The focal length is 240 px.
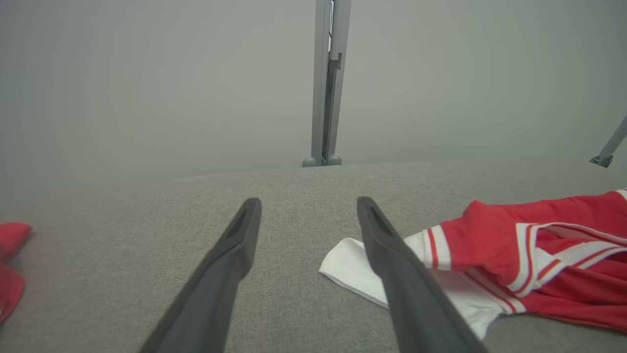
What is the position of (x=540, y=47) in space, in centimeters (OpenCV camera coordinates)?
(58.4, -36.0, 58.9)

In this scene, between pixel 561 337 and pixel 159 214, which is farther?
pixel 159 214

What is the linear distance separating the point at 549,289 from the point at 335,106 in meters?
0.541

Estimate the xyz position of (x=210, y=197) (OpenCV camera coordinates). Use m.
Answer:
(-0.132, 0.013, 0.309)

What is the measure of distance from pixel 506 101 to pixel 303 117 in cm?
57.7

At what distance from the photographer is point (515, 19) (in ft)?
1.790

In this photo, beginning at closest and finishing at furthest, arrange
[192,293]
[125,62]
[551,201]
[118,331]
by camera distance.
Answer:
[192,293] → [118,331] → [551,201] → [125,62]

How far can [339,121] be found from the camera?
0.648 metres

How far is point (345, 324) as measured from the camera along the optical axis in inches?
6.85

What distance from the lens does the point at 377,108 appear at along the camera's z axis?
638 millimetres

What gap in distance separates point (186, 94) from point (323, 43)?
0.329 metres

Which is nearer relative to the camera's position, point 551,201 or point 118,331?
point 118,331

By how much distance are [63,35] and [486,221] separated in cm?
75.3

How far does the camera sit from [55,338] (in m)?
0.160

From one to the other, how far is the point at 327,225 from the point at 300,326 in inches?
4.32

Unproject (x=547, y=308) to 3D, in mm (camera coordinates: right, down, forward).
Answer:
(182, 95, 178)

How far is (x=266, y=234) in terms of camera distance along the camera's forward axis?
0.818ft

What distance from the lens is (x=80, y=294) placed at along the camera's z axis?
0.190 m

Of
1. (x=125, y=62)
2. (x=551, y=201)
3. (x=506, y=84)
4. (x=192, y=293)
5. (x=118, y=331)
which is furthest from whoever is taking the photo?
(x=506, y=84)

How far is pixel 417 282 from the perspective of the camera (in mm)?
66

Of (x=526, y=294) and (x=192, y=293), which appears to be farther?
(x=526, y=294)

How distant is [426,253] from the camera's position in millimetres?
195

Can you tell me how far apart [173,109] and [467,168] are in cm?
62.3
